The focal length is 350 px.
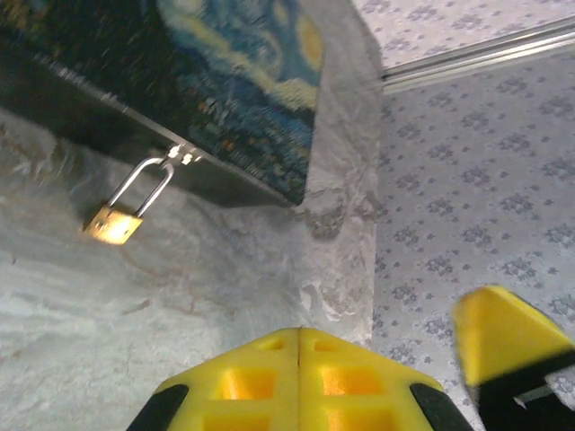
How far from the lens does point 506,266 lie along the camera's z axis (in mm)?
611

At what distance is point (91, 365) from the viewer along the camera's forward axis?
0.782ft

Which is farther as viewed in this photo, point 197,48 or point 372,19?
point 372,19

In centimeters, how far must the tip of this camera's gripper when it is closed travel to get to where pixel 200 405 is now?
3.9

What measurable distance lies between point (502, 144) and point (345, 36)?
356 millimetres

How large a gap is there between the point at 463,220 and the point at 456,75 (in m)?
0.309

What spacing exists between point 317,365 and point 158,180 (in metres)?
0.252

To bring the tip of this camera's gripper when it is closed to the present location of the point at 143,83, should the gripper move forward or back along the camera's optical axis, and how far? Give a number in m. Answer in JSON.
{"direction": "forward", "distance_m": 0.091}

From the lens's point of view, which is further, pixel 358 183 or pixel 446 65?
pixel 446 65

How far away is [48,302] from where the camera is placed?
0.219 m

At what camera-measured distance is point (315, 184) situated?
489 millimetres

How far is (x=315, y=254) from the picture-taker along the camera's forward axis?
19.00 inches

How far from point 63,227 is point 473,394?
0.894 feet

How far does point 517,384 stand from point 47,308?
0.925ft

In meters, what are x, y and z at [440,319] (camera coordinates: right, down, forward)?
(0.276, 0.192, 0.651)

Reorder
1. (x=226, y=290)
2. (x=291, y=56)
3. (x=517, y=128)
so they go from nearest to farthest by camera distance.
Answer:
(x=291, y=56), (x=226, y=290), (x=517, y=128)

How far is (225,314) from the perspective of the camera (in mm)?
342

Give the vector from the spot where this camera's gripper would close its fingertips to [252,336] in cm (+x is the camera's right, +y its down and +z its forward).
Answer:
(-4.4, 9.2, 28.0)

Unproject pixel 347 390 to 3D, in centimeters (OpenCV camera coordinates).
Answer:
(1.1, 3.6, 7.2)

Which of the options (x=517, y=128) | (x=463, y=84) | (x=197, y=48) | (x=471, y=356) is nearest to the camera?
(x=471, y=356)

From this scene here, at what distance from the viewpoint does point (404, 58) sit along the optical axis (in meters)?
0.756

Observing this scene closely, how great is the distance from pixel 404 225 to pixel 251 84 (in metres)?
0.553

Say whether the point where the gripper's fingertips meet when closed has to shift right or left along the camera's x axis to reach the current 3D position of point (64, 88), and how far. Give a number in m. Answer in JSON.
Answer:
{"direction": "left", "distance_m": 0.109}

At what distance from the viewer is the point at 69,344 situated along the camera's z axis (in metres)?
0.228

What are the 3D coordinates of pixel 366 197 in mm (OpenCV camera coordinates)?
(133, -34, 631)

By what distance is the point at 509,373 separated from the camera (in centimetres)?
19.1

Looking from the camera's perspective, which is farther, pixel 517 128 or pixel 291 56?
pixel 517 128
